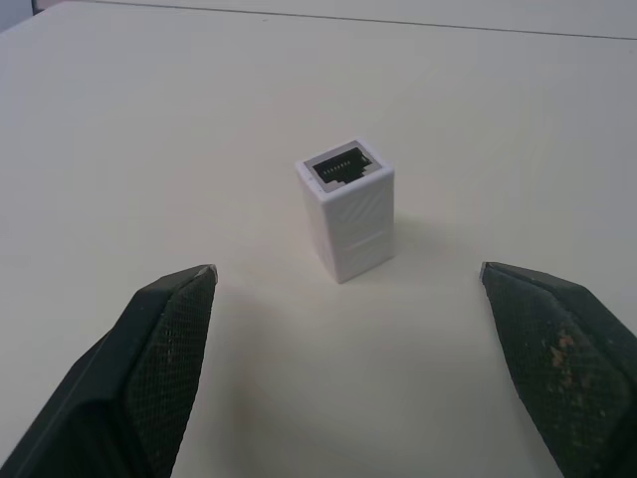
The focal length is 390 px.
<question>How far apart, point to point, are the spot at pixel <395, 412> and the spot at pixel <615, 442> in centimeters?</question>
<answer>4.2 cm</answer>
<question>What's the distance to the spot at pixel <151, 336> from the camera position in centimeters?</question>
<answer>6.3 cm</answer>
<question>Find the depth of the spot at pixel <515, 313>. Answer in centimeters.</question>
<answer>8.3 cm</answer>
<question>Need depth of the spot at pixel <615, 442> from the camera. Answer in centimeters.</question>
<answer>5.7 cm</answer>
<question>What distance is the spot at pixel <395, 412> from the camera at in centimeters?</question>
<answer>8.8 cm</answer>
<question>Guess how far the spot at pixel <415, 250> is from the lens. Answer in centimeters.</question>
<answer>11.7 cm</answer>
